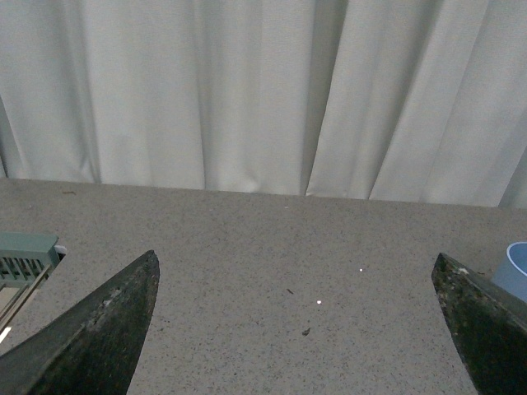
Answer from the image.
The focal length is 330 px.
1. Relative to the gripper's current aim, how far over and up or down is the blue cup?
right: 26.9 centimeters, down: 19.0 centimeters
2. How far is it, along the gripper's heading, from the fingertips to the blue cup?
19.8 centimeters
